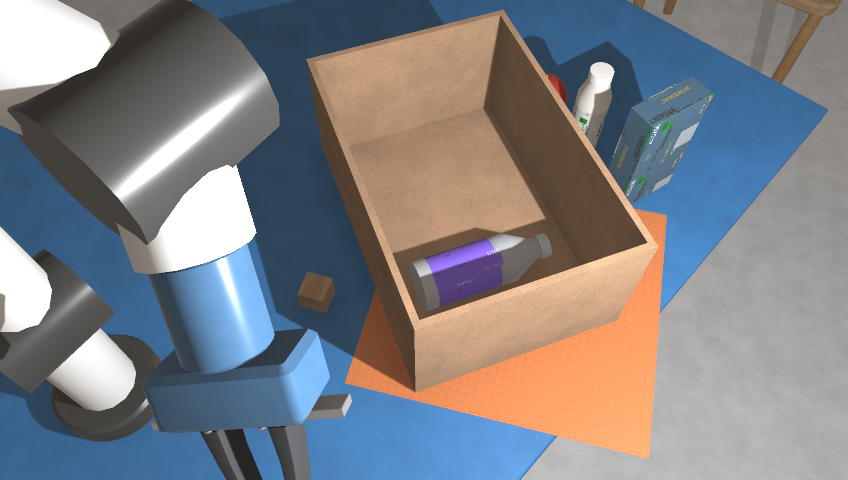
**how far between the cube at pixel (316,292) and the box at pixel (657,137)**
about 43.9 centimeters

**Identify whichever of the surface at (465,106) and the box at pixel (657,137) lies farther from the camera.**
the surface at (465,106)

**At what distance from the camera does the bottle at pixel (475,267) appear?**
about 78.8 centimeters

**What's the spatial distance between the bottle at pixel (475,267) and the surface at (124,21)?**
about 176.8 centimeters

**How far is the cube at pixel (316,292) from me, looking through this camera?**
about 80.2 centimeters

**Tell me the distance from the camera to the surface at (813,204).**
about 172.2 centimeters

